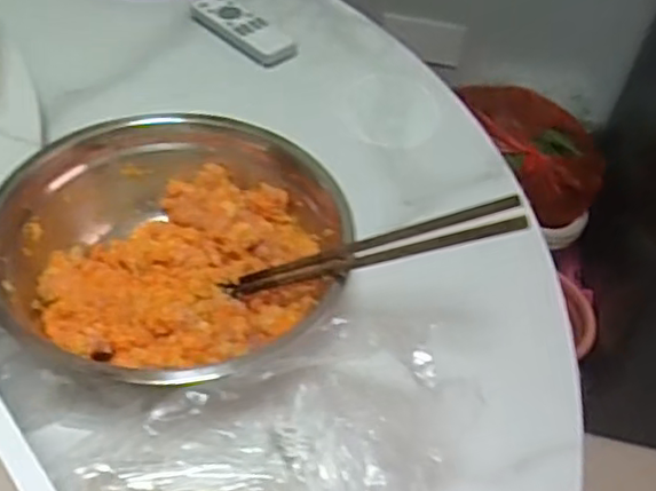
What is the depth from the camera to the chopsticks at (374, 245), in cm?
46.6
